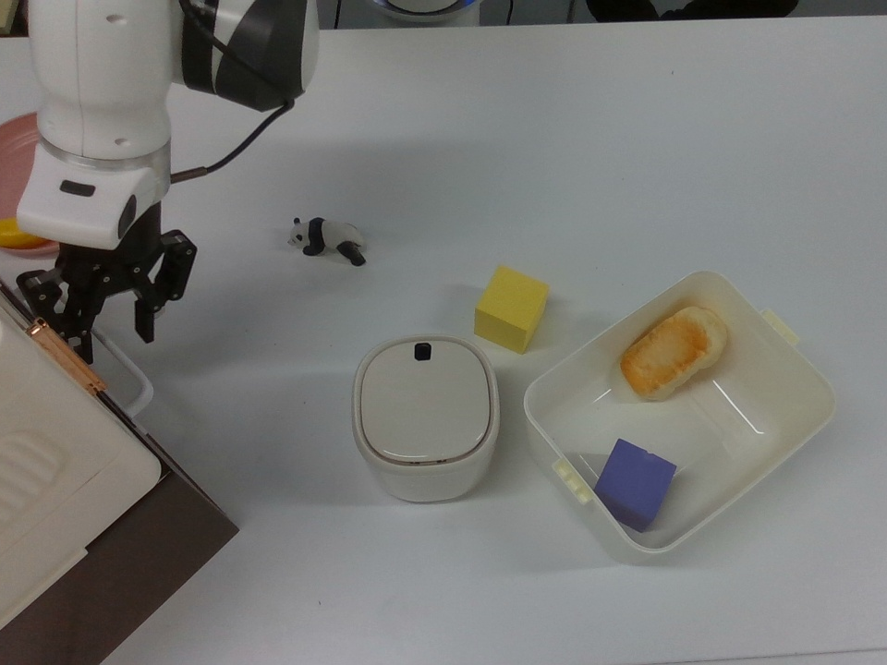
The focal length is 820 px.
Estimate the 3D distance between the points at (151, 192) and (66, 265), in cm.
11.1
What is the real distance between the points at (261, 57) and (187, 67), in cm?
5.9
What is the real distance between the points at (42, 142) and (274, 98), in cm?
16.3
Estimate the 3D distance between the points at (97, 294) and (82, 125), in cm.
16.7
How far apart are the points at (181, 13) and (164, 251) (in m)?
0.207
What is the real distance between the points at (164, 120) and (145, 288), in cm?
17.1
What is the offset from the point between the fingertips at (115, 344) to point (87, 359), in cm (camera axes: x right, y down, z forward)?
-1.1, 1.3, -2.7
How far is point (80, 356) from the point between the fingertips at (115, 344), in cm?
3.5
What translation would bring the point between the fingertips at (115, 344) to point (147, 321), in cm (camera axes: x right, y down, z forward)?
3.1, -2.0, -0.4
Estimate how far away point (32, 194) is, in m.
0.545
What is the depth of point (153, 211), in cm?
62.6
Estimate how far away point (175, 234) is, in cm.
71.3
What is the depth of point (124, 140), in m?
0.557
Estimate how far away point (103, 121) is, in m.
0.542
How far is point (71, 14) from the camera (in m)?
0.491
